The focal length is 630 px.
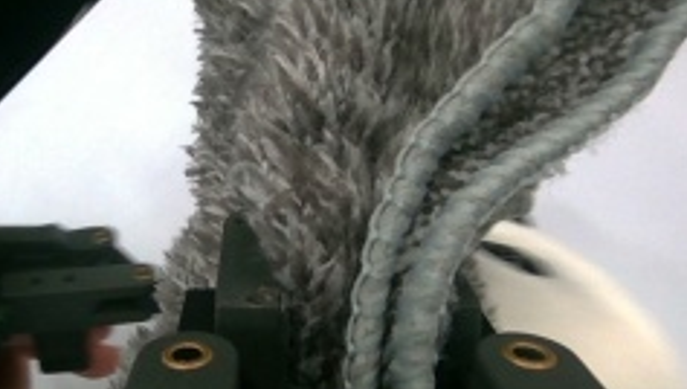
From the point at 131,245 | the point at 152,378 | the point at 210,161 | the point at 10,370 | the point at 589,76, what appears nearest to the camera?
the point at 152,378

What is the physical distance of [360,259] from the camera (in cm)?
8.6

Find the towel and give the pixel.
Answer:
(468, 59)

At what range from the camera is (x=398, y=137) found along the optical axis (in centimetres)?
9.0

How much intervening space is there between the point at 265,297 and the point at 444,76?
0.041m

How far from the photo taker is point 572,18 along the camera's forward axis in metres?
0.087

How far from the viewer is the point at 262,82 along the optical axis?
9.4cm

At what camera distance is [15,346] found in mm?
217

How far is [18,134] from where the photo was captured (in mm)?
385

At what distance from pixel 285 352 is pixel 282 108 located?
34 millimetres

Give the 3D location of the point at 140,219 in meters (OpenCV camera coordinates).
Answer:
(-0.110, 0.013, 0.330)

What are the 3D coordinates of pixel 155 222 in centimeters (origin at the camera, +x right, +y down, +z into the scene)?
(-10.1, 1.5, 32.7)

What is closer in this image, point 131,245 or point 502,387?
point 502,387

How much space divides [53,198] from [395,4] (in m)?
0.320

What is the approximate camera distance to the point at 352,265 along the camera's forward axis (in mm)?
86

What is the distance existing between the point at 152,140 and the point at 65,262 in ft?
0.442

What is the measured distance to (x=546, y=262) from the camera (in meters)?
0.258

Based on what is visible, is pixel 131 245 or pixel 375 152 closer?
pixel 375 152
